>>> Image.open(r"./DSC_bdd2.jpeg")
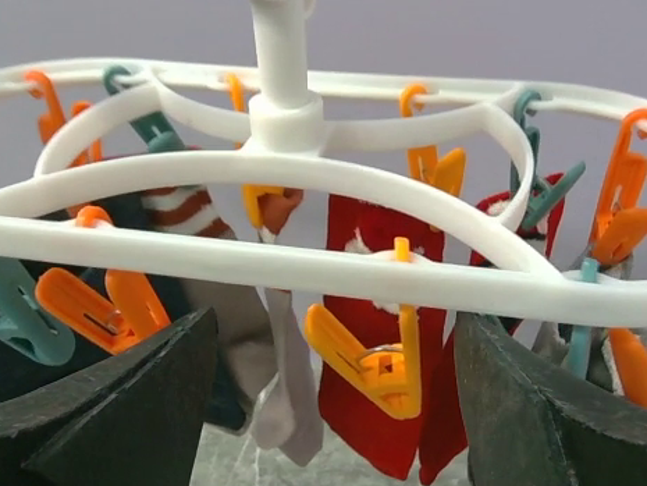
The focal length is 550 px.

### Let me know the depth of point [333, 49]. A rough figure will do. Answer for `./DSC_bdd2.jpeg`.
approximately 43 centimeters

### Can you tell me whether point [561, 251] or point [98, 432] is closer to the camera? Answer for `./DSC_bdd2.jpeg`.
point [98, 432]

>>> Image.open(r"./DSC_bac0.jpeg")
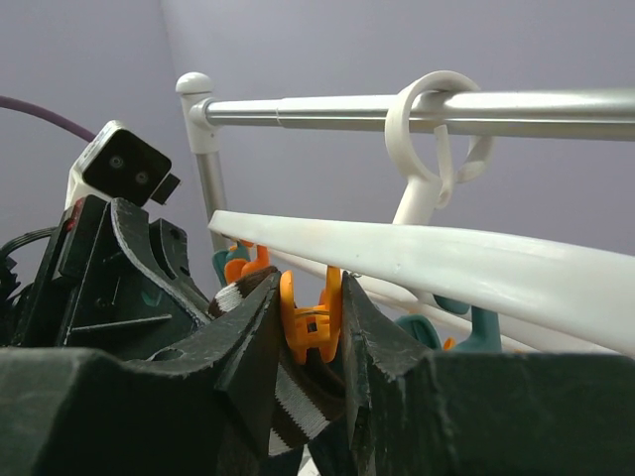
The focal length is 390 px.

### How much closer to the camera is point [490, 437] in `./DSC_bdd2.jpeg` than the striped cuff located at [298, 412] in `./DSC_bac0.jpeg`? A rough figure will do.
4 centimeters

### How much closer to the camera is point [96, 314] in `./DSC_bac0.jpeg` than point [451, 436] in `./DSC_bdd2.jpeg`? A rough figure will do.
17 centimeters

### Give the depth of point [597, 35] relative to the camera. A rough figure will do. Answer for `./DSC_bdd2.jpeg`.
approximately 39 centimeters

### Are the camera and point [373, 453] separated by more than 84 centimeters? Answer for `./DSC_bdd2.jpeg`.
no

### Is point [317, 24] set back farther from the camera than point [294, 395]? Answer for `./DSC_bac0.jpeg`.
yes

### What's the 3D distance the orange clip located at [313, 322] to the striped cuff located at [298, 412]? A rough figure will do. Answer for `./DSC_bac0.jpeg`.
approximately 4 centimeters

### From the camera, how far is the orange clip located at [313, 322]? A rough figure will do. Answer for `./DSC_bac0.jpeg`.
approximately 14 centimeters

